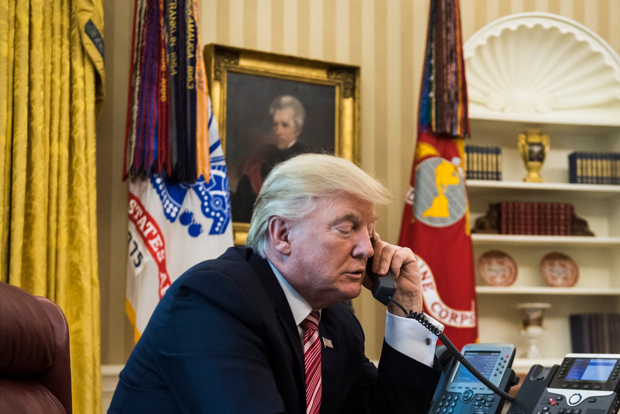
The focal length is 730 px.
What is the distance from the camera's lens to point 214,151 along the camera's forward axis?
322 cm

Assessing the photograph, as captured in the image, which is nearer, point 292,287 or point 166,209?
point 292,287

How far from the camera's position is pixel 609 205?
4085mm

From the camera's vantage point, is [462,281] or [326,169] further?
[462,281]

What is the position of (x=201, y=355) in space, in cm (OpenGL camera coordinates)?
(-17, -23, -115)

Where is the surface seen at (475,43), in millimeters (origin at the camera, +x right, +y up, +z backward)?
(873, 858, -3842)

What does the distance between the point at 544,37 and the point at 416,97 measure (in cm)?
81

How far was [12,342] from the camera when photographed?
1.33 metres

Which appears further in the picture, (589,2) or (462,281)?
(589,2)

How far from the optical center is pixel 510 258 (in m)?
3.99

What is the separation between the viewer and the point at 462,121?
3507 mm

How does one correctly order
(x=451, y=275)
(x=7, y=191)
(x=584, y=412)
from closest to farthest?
(x=584, y=412) < (x=7, y=191) < (x=451, y=275)

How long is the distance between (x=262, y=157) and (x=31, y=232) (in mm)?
1149

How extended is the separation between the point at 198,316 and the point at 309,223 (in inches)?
13.1

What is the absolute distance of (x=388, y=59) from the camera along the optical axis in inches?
156

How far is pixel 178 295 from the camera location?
4.14 feet

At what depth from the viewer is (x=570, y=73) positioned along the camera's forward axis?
13.4 ft

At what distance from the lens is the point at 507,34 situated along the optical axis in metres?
4.04

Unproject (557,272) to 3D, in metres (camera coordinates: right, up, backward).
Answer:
(1.38, -0.36, -3.98)

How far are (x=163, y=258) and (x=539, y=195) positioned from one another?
2115 millimetres

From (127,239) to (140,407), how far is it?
223 centimetres

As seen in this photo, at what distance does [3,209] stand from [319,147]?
4.96 ft

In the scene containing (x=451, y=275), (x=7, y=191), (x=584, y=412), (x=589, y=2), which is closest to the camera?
(x=584, y=412)
